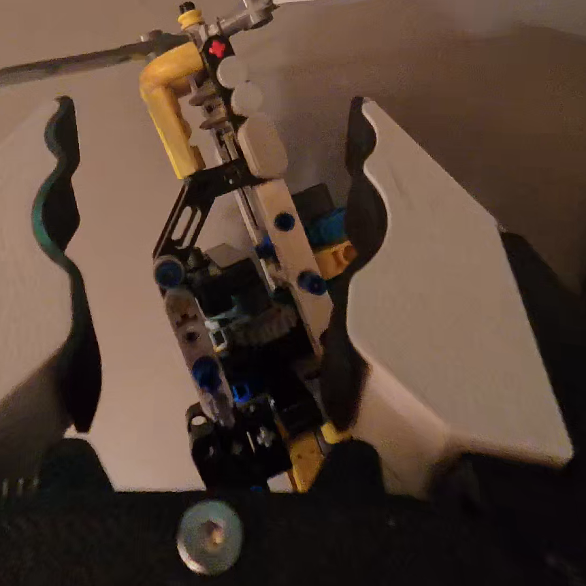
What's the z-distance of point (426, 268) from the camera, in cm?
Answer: 8.9
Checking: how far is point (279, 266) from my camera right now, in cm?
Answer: 13.5
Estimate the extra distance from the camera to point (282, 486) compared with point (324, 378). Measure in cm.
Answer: 9.7
